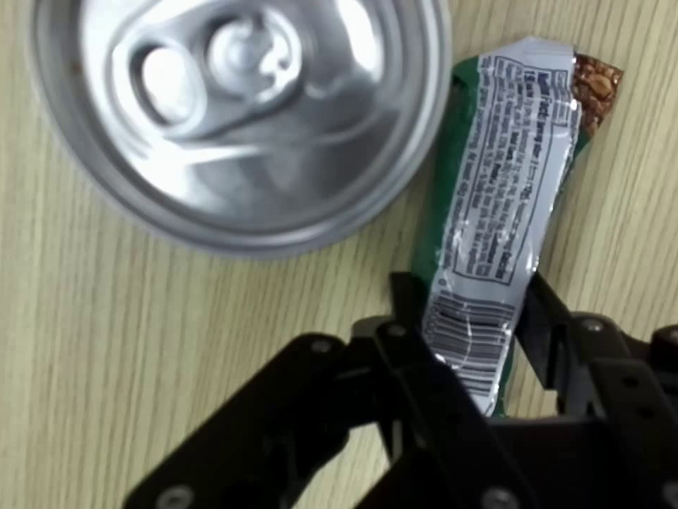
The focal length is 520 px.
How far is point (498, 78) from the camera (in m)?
0.140
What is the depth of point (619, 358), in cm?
10.8
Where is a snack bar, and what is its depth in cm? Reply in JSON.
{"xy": [508, 169], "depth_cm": 14.2}
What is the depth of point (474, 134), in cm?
14.1
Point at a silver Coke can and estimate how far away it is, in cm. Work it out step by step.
Pixel: (232, 162)
Endpoints: (58, 129), (437, 129)
Size in pixels = 437 - 58 = 379 px
True size ≈ 5.1 cm
Depth = focal length · true size / size in pixels = 520 · 5.1 / 379 = 7.0 cm
